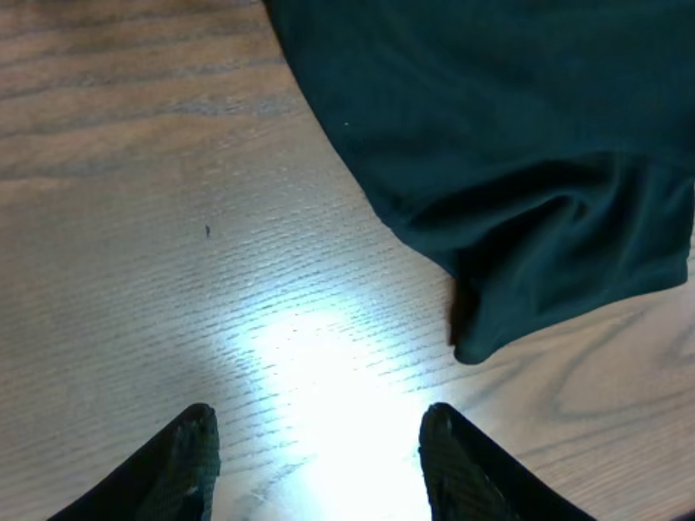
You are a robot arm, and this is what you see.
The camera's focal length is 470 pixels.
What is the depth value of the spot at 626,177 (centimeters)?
27.8
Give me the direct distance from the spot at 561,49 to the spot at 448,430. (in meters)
0.234
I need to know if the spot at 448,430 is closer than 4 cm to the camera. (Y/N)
N
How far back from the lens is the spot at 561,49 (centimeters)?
24.6
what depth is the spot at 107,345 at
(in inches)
8.8
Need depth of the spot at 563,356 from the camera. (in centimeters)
30.5
